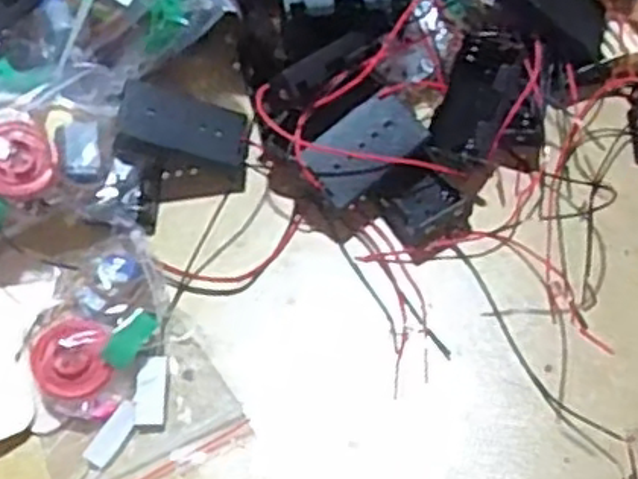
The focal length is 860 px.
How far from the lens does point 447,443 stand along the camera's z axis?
343 millimetres

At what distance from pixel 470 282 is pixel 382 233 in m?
0.047

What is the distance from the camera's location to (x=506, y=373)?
1.175 feet

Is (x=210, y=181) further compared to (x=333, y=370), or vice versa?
(x=210, y=181)

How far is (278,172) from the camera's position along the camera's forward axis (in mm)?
418

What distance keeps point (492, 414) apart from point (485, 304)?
0.052m

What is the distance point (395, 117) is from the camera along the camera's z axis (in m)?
0.393

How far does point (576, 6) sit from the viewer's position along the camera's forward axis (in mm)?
425

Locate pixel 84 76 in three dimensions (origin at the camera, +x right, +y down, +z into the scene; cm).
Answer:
(-10.4, -7.2, 39.8)

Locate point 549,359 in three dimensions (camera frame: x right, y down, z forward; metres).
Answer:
(0.099, 0.051, 0.360)

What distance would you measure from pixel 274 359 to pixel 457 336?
8.0 centimetres

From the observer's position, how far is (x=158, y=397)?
14.02 inches

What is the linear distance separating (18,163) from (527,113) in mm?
226

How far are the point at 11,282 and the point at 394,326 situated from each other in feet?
0.554

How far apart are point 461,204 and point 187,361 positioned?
0.455 feet

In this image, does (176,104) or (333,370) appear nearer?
(333,370)

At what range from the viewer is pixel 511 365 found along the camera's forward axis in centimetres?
36.0

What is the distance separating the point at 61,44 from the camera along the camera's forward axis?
405 millimetres

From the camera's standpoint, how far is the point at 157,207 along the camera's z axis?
409 millimetres

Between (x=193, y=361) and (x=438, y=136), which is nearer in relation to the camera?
(x=193, y=361)

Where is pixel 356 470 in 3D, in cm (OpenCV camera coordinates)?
(1.5, 9.3, 34.1)
